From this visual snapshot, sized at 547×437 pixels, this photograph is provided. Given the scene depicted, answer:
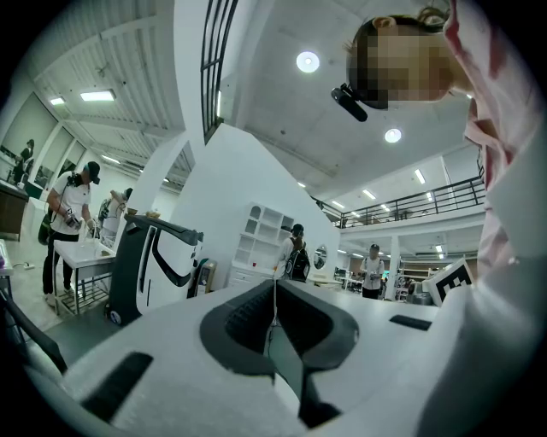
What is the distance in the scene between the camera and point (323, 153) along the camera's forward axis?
5.574 m

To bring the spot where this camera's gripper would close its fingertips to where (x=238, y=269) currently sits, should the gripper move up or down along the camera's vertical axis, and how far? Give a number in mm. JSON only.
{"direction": "down", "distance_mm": 689}

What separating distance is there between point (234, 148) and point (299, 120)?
11.460 ft

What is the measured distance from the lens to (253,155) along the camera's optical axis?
9.029ft

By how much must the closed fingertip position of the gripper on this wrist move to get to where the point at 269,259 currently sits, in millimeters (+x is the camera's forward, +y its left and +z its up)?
(2231, 80, -747)

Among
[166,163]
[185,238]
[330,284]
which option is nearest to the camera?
[185,238]

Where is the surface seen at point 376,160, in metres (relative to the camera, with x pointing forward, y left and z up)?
(4.717, -4.724, 2.595)

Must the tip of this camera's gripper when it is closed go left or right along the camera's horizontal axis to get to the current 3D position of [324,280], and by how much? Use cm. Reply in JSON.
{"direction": "right", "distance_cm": 111.1}

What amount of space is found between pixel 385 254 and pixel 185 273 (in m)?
8.191

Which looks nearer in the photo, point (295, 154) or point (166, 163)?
point (166, 163)

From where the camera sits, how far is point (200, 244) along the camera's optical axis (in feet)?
5.716

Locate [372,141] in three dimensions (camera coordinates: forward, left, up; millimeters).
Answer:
(4027, -4004, 3095)

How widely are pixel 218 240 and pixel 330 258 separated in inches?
104.85

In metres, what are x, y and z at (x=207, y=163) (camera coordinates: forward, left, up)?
(2.352, 1.349, 1.100)

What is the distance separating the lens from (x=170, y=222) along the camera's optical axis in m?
1.937

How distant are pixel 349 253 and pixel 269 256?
18.304ft

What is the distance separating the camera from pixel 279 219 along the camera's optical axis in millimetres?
2516

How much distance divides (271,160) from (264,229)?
64.91 inches

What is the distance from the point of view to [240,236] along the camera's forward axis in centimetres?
217.2

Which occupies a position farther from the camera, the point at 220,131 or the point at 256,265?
the point at 220,131

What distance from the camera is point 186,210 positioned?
2078 mm

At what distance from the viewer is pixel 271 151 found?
632.7 cm

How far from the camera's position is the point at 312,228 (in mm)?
2958

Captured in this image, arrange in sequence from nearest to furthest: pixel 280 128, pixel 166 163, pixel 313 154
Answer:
pixel 166 163 < pixel 280 128 < pixel 313 154

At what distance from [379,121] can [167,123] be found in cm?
610.9

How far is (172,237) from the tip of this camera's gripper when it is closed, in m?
1.119

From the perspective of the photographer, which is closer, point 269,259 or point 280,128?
point 269,259
